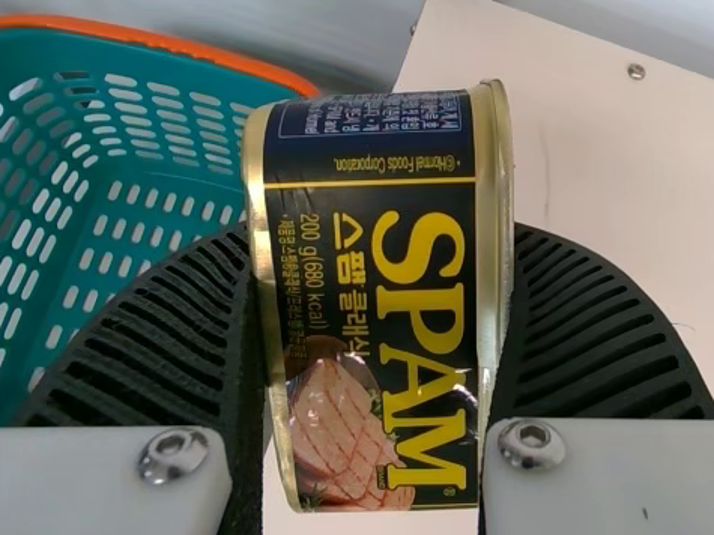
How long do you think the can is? around 8.5 cm
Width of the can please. Something like 4.7 cm.
